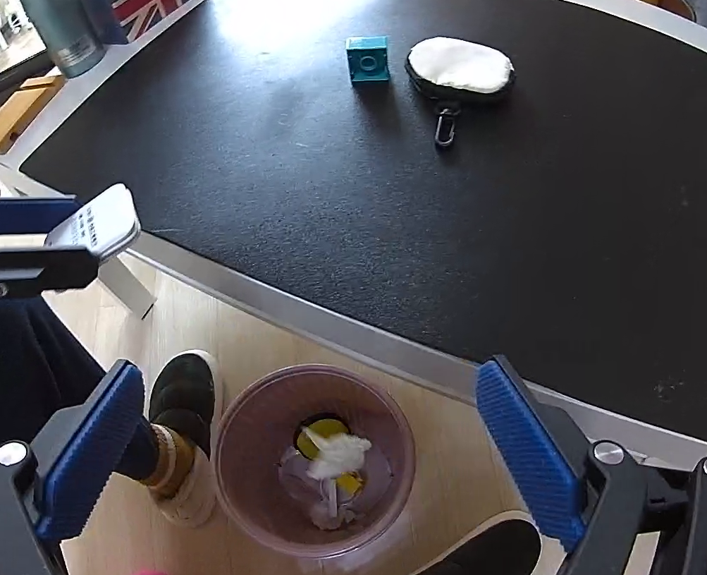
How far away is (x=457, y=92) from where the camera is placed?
28.1 centimetres

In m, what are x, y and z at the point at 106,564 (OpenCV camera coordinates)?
(-0.384, 0.472, 0.522)

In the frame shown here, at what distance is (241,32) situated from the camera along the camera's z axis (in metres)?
0.39

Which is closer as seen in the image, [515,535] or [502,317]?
[502,317]

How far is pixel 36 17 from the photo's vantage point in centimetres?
31.8

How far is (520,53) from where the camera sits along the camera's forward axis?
0.33 m

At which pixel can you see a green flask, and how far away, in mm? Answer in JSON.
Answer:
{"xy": [58, 15], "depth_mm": 331}

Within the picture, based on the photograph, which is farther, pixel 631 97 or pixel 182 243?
pixel 631 97

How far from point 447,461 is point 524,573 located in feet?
0.69

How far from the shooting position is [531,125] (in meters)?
0.28

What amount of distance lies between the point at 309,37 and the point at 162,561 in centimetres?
73.5

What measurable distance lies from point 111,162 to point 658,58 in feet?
1.75

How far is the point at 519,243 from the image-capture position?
0.23 meters

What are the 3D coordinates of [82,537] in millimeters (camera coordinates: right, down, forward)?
(-438, 443, 542)

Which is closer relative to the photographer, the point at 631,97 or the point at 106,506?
the point at 631,97

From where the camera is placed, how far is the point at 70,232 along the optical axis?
0.514 ft

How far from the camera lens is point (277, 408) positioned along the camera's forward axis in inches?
20.13

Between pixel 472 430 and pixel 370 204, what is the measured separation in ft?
1.56

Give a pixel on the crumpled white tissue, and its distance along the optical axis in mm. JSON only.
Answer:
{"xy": [340, 453], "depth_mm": 577}
